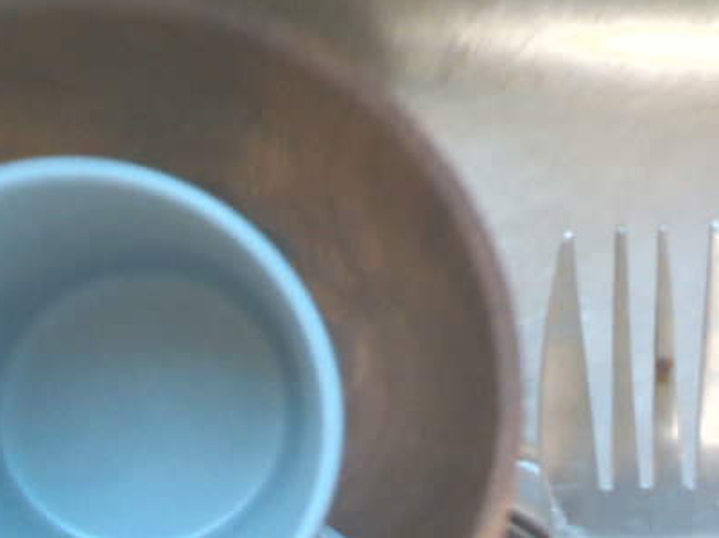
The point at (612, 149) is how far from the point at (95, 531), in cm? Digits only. 16.9
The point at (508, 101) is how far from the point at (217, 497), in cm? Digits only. 13.8
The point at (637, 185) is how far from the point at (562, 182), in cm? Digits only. 2.1
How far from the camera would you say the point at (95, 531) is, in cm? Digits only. 24.2
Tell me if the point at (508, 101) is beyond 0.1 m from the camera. Yes.
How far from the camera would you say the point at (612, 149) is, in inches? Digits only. 11.9
